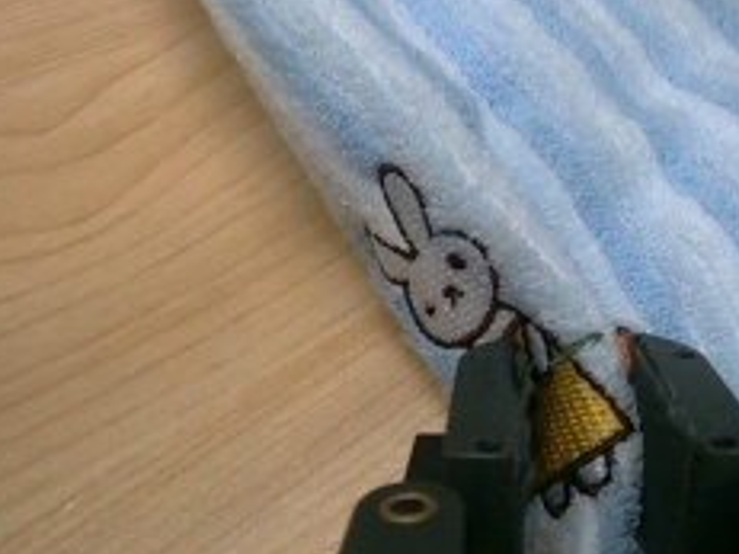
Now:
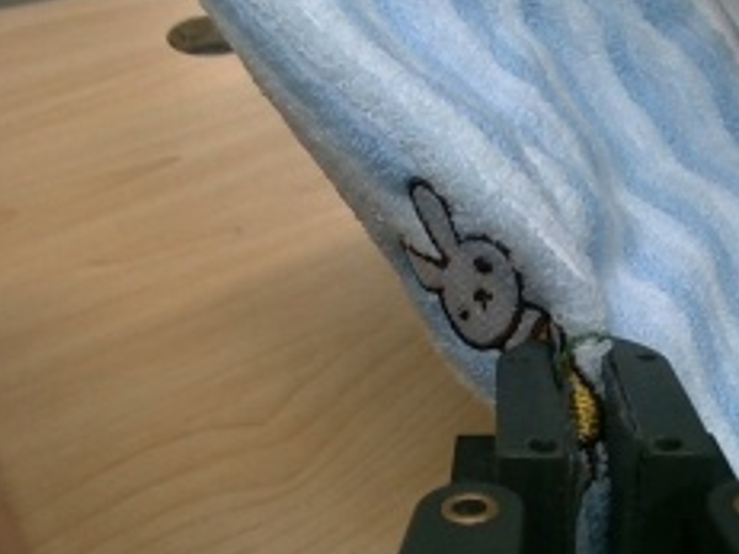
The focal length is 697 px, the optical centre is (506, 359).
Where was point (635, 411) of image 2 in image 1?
on the gripper
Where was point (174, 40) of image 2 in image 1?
out of view
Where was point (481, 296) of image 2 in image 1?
moved
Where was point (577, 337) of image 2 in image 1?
moved
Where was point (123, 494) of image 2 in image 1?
out of view
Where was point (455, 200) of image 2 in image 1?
moved
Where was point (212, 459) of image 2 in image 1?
out of view
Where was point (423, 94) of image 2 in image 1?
moved
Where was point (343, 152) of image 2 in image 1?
moved
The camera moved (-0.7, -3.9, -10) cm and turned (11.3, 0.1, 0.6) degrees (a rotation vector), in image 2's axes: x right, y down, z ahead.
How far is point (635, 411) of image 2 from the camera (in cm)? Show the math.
Same point in image 1: it moves with the camera, so can't triangulate
Depth ≈ 8.7 cm
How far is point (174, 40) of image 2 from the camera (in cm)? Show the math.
Same point in image 1: out of view, so can't triangulate
Depth ≈ 39.8 cm
